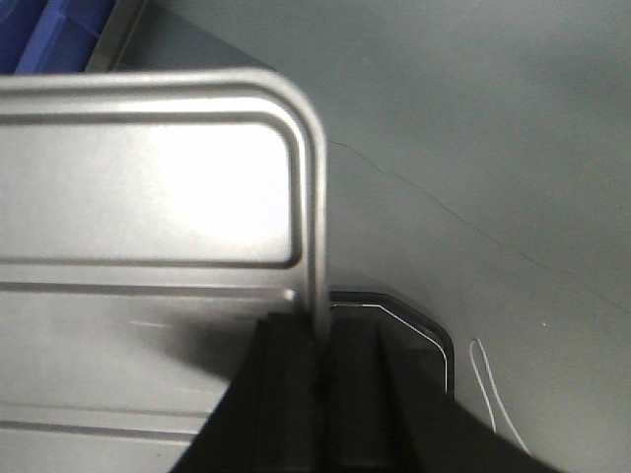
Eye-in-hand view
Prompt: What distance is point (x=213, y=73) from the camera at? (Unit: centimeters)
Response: approximately 10.1 centimeters

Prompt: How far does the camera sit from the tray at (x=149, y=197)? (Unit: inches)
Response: approximately 4.5 inches

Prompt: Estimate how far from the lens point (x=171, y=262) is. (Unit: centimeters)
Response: approximately 11.8 centimeters

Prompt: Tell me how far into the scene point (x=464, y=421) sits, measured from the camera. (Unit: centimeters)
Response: approximately 7.2 centimeters

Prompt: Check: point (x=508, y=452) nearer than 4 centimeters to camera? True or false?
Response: false

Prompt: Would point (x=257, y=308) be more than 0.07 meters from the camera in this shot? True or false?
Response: true

